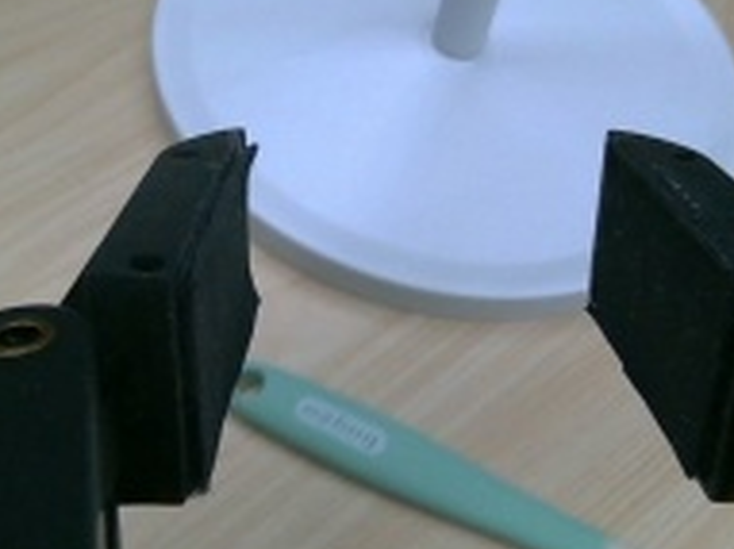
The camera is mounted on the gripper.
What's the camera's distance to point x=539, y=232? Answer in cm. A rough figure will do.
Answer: The depth is 25 cm.
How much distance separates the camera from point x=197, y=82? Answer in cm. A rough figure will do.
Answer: The depth is 26 cm.
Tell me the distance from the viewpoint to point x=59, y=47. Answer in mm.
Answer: Its depth is about 279 mm.
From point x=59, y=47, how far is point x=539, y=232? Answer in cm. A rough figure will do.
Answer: My estimate is 17 cm.
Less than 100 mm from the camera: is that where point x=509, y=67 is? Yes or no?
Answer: no
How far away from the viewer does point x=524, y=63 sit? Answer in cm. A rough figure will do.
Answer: About 29 cm from the camera.
